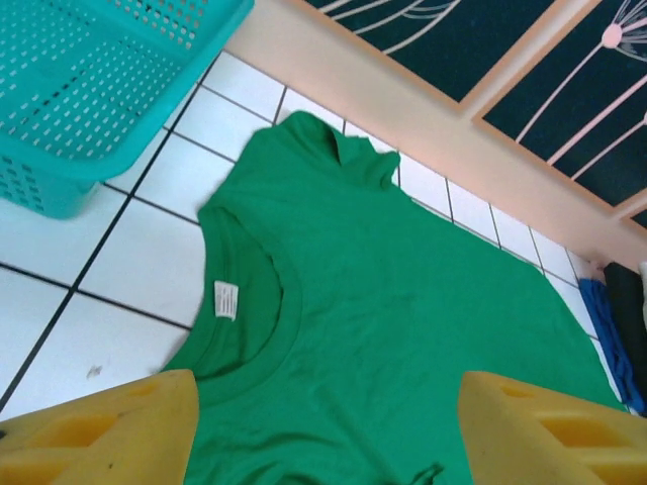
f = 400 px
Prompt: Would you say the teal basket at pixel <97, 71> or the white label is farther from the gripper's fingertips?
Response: The teal basket

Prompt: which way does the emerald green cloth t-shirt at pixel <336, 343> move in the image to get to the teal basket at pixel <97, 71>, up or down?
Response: Up

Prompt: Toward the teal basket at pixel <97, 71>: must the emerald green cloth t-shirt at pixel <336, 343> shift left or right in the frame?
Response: Left

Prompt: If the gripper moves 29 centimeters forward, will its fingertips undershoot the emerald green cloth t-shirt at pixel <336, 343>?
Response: Nope

